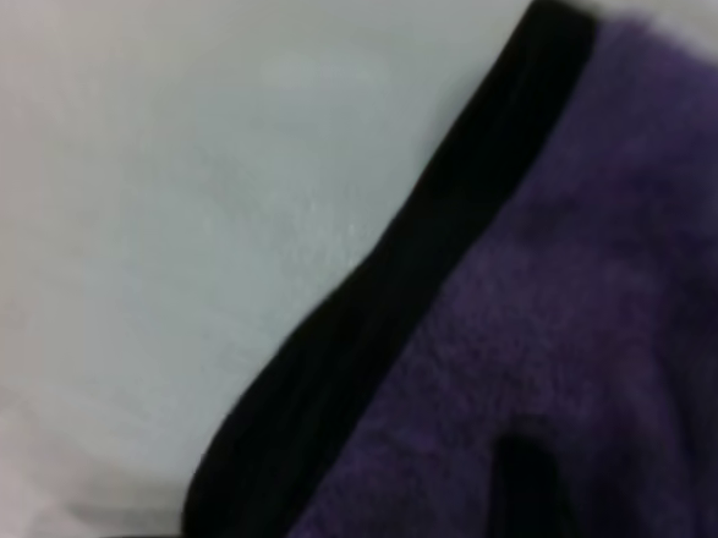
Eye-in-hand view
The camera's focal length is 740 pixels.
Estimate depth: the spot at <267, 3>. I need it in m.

0.136 m

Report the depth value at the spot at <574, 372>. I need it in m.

0.126 m

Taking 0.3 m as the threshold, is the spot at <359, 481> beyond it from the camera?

Nope

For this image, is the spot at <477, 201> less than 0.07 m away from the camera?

Nope

